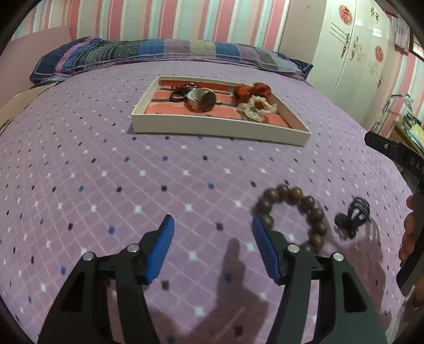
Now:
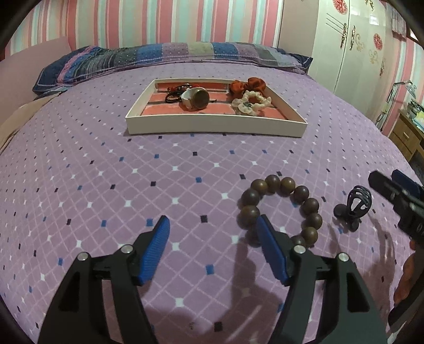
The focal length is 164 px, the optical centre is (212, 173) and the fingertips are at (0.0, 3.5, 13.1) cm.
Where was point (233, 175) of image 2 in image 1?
[244, 182]
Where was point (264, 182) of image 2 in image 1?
[276, 192]
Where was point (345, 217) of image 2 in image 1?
[345, 225]
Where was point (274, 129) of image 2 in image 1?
[279, 136]
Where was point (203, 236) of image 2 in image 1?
[220, 244]
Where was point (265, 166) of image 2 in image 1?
[273, 174]
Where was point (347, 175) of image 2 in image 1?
[346, 185]
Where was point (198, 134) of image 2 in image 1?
[205, 137]
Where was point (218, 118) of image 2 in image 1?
[226, 122]
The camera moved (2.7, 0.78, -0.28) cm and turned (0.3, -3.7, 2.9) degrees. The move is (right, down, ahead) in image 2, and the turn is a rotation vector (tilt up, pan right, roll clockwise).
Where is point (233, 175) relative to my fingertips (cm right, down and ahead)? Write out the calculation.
In image 1: (244, 182)
Lens distortion: small
With the camera's turn undone = (244, 182) rotated by (-0.3, 3.7, -2.9) degrees = (256, 181)
Parallax in x = 256 − 233 = 23 px
Pixels from centre = 256 − 212 = 44 px
Depth = (focal length × move right − pixels from centre × move ahead) / parallax = (164 × 2.7 − 44 × (-0.28)) / 23 = (442.8 − (-12.32)) / 23 = 455.12 / 23 = 19.8 cm
Right of the camera = (x − centre x) × depth / focal length = (233 − 212) × 19.8 / 164 = 2.5 cm
Down from the camera = (y − centre y) × depth / focal length = (175 − 173) × 19.8 / 164 = 0.2 cm
Offset = (right, down, depth) − fingertips = (2.5, 0.2, 19.8) − (0.0, 3.5, 13.1) = (2.5, -3.3, 6.7) cm
If I closed now, would that point be between the fingertips? no
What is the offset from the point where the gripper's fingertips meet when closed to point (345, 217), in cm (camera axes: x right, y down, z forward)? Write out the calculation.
In image 1: (345, 225)
Lens distortion: too large to triangulate
Estimated depth ≈ 14.9 cm
Right of the camera ≈ 16.8 cm
Down from the camera ≈ 5.5 cm
Offset = (right, down, depth) − fingertips = (16.8, 5.5, 14.9) − (0.0, 3.5, 13.1) = (16.8, 2.0, 1.8) cm
If I closed now, would that point be between the fingertips? no
